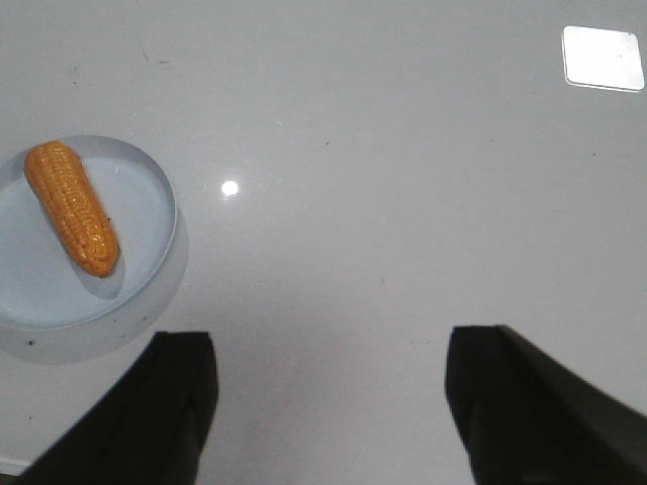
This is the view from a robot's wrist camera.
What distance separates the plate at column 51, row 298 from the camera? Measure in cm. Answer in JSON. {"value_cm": 41.2}
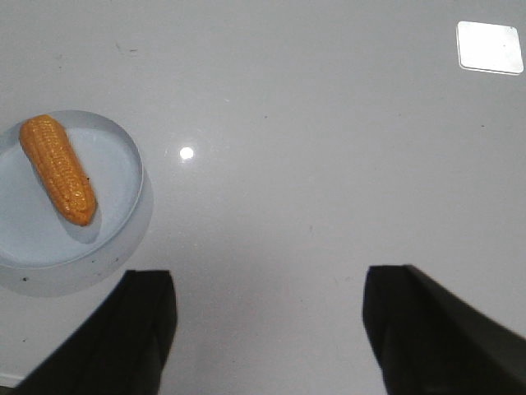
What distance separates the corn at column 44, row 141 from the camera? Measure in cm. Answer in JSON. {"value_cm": 41.5}
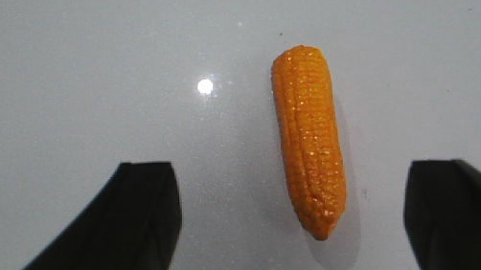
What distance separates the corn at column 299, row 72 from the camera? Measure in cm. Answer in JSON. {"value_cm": 33.1}
